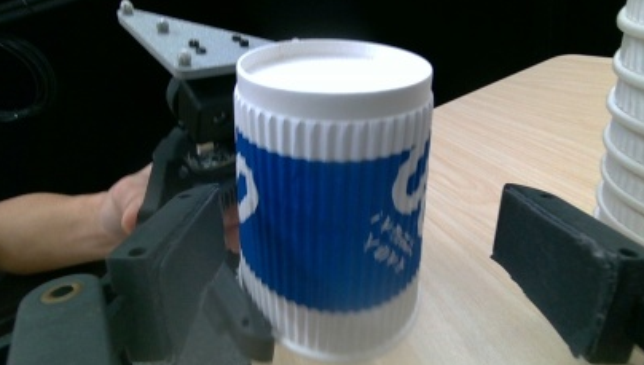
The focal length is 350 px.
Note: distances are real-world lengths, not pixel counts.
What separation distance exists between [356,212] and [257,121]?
2.9cm

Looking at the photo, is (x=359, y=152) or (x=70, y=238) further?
(x=70, y=238)

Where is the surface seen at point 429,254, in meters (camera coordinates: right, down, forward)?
(0.092, 0.061, 0.293)

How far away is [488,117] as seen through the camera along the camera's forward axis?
1.507 feet

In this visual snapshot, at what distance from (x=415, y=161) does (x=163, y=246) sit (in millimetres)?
62

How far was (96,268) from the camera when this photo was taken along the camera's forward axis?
0.34 m

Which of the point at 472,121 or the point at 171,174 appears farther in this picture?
the point at 472,121

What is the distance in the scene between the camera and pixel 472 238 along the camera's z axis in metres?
0.29

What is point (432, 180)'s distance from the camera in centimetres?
38.0

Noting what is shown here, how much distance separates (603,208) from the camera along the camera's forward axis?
144 millimetres

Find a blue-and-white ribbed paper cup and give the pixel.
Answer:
(333, 187)

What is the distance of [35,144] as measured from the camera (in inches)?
37.20

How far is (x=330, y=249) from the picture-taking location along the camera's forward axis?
0.08 meters

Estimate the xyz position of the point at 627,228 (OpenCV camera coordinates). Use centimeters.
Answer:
(11.8, 1.8, 13.1)

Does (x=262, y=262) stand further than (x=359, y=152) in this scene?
Yes

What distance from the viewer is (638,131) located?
0.379 feet

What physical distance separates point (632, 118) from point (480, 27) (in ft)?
4.19

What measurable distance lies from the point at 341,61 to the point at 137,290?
0.242 ft
